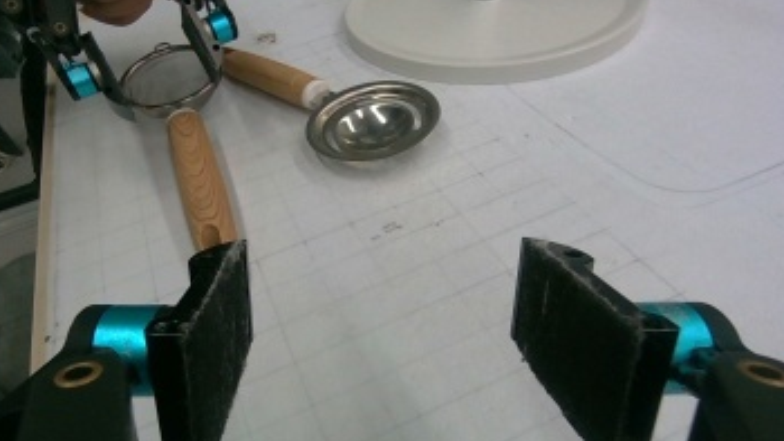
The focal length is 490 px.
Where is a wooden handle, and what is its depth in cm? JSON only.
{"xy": [202, 193], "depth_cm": 23.1}
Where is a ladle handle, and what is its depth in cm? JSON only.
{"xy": [278, 79], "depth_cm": 29.9}
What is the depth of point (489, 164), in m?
0.243
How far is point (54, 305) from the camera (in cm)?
22.6
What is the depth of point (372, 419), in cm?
16.6
